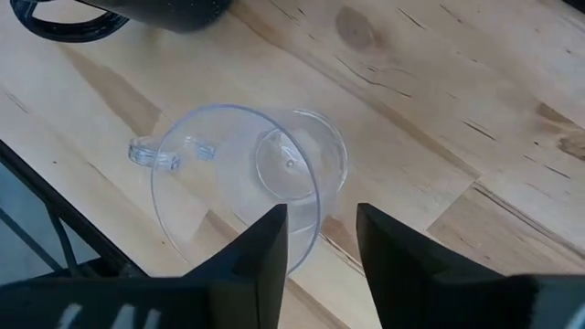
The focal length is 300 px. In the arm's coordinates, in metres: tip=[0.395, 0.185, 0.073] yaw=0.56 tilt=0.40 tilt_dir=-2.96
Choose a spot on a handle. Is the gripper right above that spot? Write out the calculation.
Handle: at (61, 32)
Spot straight below the gripper: (363, 170)
Error right in the image ≈ -0.169 m
Error up in the image ≈ 0.080 m
Image right, in the arm's axes = (cos(yaw), sin(yaw)) = (cos(0.56), sin(0.56)) = (0.847, 0.531)
Image up, in the arm's axes = (-sin(yaw), cos(yaw)) = (-0.531, 0.847)
Move = error right × image right + error up × image up = -0.169 × (0.847, 0.531) + 0.080 × (-0.531, 0.847) = (-0.186, -0.022) m
New position = tip + move = (0.395, 0.185) + (-0.186, -0.022) = (0.209, 0.163) m
Length of the move = √((-0.186)² + (-0.022)²) = 0.187 m
Lined up (within 0.02 m)? 0.187 ≥ 0.02, so no
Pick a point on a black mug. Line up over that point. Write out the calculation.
Black mug: at (177, 15)
Spot straight below the gripper: (363, 170)
Error right in the image ≈ -0.103 m
Error up in the image ≈ 0.090 m
Image right, in the arm's axes = (cos(yaw), sin(yaw)) = (cos(0.56), sin(0.56)) = (0.847, 0.531)
Image up, in the arm's axes = (-sin(yaw), cos(yaw)) = (-0.531, 0.847)
Move = error right × image right + error up × image up = -0.103 × (0.847, 0.531) + 0.090 × (-0.531, 0.847) = (-0.135, 0.022) m
New position = tip + move = (0.395, 0.185) + (-0.135, 0.022) = (0.260, 0.207) m
Length of the move = √((-0.135)² + 0.022²) = 0.137 m
Lined up to begin with (within 0.02 m)? 0.137 ≥ 0.02, so no
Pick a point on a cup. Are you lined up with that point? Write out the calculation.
Cup: at (242, 159)
Spot straight below the gripper: (363, 170)
Error right in the image ≈ -0.080 m
Error up in the image ≈ 0.002 m
Image right, in the arm's axes = (cos(yaw), sin(yaw)) = (cos(0.56), sin(0.56)) = (0.847, 0.531)
Image up, in the arm's axes = (-sin(yaw), cos(yaw)) = (-0.531, 0.847)
Move = error right × image right + error up × image up = -0.080 × (0.847, 0.531) + 0.002 × (-0.531, 0.847) = (-0.069, -0.041) m
New position = tip + move = (0.395, 0.185) + (-0.069, -0.041) = (0.326, 0.144) m
Length of the move = √((-0.069)² + (-0.041)²) = 0.080 m
Lined up (within 0.02 m)? 0.080 ≥ 0.02, so no
